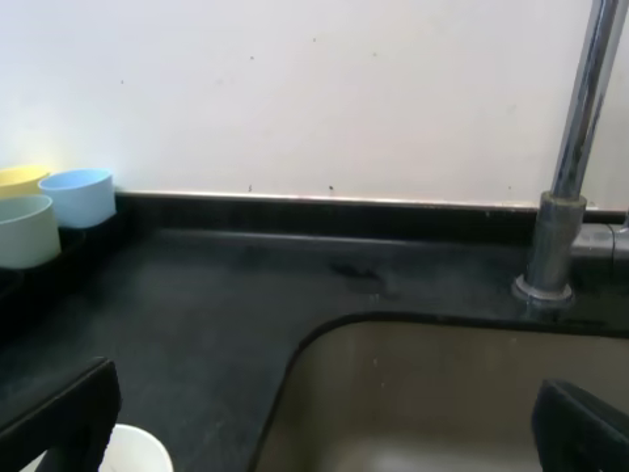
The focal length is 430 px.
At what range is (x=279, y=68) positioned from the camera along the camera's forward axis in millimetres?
462

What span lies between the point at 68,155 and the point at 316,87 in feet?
1.090

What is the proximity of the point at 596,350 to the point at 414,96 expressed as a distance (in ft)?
0.956

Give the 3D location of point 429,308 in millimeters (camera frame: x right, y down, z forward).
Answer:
(102, 65, 378)

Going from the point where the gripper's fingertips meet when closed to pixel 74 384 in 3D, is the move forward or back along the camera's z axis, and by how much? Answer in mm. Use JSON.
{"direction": "back", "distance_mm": 18}

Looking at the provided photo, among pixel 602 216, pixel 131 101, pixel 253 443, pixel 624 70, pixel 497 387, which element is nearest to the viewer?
pixel 253 443

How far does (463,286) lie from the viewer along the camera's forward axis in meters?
0.406

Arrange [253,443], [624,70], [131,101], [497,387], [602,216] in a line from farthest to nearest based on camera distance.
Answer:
1. [131,101]
2. [602,216]
3. [624,70]
4. [497,387]
5. [253,443]

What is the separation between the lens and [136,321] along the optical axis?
1.256 ft

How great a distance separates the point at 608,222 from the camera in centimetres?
44.9

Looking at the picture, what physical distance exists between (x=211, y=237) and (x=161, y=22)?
0.242 metres

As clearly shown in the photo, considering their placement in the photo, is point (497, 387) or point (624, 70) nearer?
point (497, 387)

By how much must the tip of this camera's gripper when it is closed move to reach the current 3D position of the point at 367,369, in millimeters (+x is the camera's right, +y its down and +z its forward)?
(43, 82, 265)

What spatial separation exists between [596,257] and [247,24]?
40.7 centimetres

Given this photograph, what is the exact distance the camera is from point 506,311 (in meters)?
0.369

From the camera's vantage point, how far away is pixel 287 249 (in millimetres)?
490

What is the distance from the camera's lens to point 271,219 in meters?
0.521

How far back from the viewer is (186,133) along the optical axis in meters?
0.511

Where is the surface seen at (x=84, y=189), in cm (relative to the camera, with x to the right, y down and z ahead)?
(-25.0, -5.1, 47.3)

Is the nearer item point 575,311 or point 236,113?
point 575,311

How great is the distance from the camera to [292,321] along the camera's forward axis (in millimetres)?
372

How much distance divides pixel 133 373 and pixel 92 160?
0.332 metres

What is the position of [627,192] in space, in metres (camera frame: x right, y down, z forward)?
(0.341, -0.048, 0.456)

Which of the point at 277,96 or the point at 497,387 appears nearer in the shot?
the point at 497,387

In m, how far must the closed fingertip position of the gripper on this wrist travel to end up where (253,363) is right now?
0.243

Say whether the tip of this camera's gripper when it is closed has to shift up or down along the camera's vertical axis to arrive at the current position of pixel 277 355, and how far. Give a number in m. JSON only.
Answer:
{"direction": "down", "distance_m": 0.062}

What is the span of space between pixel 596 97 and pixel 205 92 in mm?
381
